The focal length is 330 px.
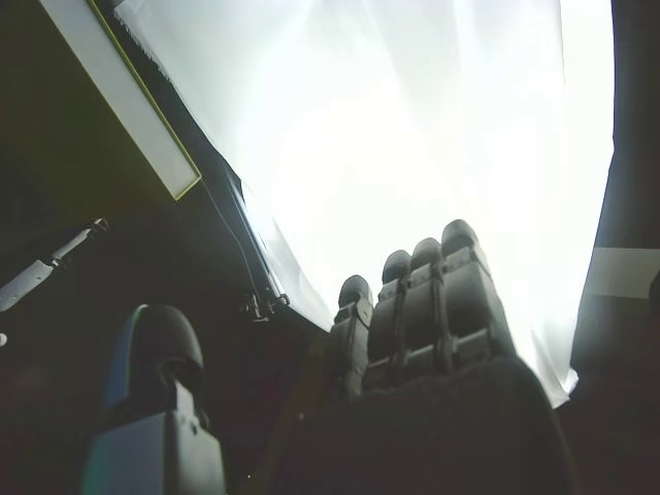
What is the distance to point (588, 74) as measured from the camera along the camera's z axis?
0.286 m

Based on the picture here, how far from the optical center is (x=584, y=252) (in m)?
0.370
